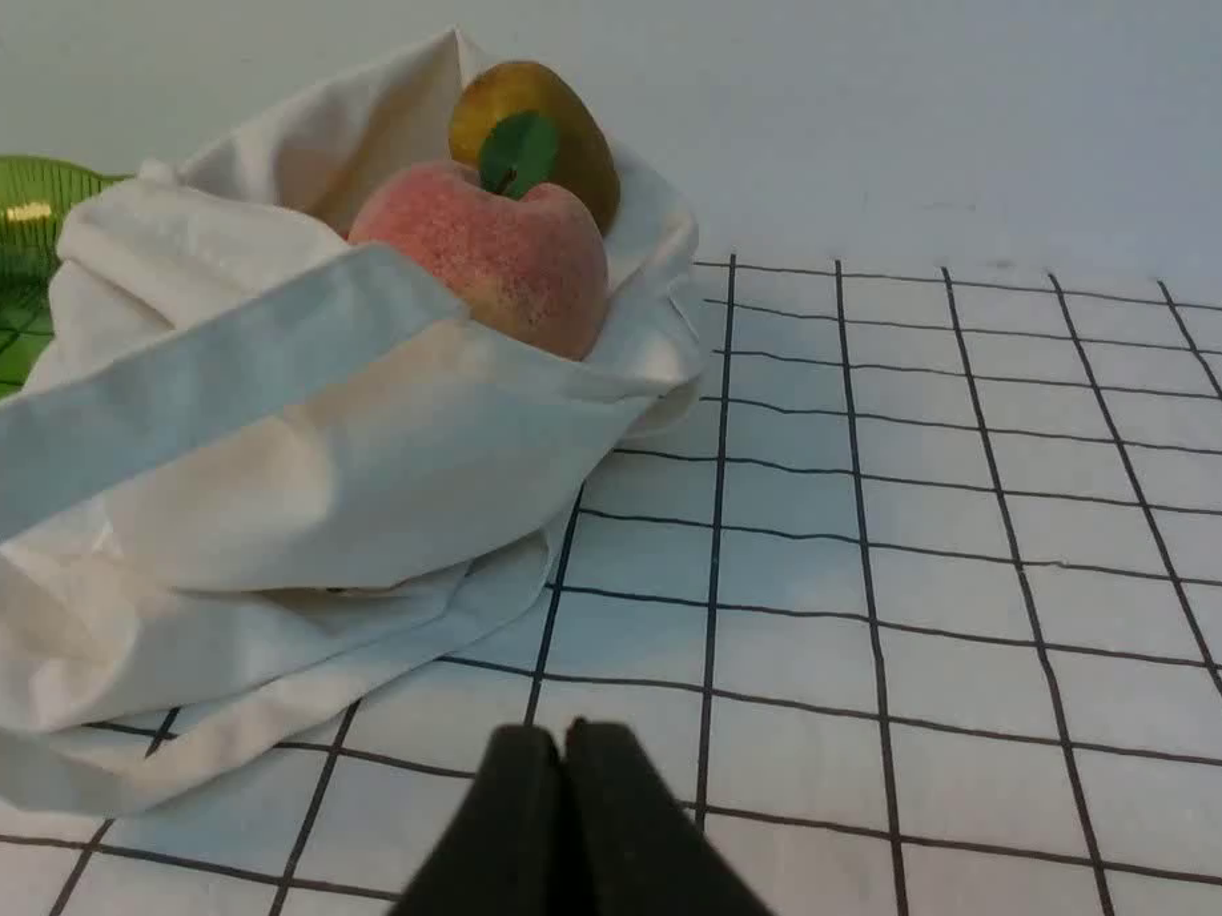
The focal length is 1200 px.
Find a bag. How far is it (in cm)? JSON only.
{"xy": [245, 517], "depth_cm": 29.1}
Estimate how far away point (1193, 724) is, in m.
0.33
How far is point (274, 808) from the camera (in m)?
0.30
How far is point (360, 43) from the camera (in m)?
0.53
